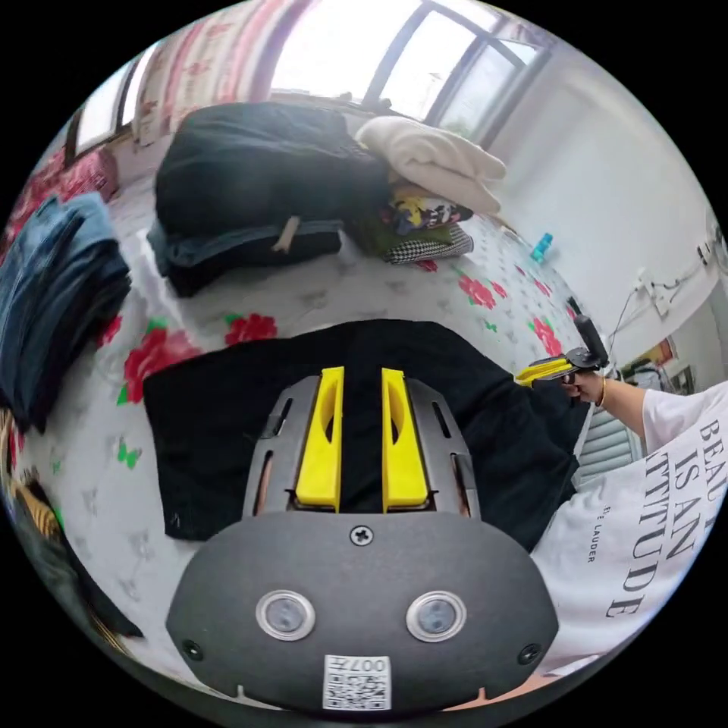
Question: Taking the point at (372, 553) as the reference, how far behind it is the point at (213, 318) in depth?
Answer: 0.295 metres.

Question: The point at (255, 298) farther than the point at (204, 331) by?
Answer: 0.067 metres.

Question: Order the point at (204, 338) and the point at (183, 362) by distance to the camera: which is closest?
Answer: The point at (183, 362).

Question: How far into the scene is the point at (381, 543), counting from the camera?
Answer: 0.043 metres.

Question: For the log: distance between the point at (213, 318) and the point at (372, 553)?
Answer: 0.445 metres.

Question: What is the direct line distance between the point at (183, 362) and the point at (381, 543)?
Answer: 0.389 metres.

